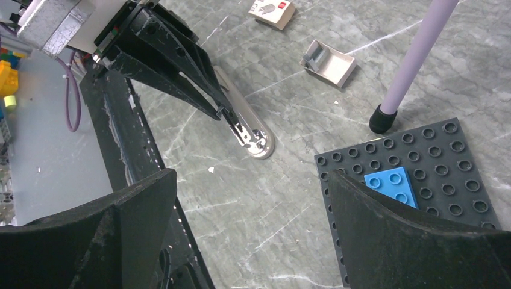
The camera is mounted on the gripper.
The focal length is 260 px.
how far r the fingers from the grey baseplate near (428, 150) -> roughly 165 mm
